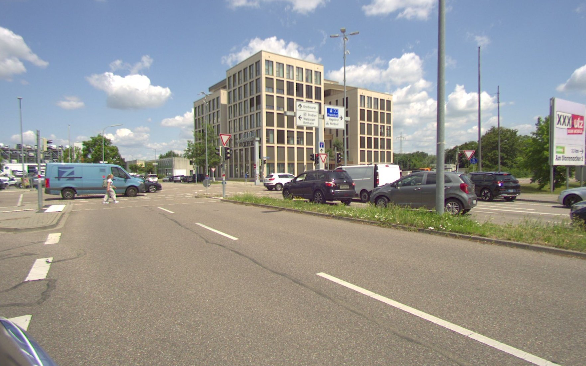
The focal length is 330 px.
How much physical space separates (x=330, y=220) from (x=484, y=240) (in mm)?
4447

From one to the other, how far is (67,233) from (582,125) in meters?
30.8

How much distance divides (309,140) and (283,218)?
66.6 metres

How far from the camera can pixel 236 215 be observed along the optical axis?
489 inches

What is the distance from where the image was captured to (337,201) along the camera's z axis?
14.5m

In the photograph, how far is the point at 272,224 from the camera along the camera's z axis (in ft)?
32.0

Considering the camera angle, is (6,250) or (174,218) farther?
(174,218)

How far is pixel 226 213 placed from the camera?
13161 mm

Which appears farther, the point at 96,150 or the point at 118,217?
the point at 96,150

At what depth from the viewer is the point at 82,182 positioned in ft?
70.4

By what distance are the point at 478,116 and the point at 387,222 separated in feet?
76.0

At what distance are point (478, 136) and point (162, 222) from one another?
25.8 metres

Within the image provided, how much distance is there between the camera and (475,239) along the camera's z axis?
21.0ft

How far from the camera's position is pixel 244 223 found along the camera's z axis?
10.1 metres

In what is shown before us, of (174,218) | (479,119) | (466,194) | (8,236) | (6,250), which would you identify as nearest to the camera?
(6,250)

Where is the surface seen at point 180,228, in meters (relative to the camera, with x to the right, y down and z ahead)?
(-3.27, 1.27, 9.62)

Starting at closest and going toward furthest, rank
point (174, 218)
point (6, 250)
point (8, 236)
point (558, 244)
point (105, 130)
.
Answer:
point (558, 244) < point (6, 250) < point (8, 236) < point (174, 218) < point (105, 130)

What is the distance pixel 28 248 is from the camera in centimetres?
707

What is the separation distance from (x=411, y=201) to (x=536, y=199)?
12507mm

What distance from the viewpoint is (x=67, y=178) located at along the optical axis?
68.9 feet

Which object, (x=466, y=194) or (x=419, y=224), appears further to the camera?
(x=466, y=194)

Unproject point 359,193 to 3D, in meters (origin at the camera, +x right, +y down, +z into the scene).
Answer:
(3.33, 0.50, 16.71)

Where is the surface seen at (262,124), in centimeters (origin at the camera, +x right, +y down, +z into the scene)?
(-641, -1188, 6924)
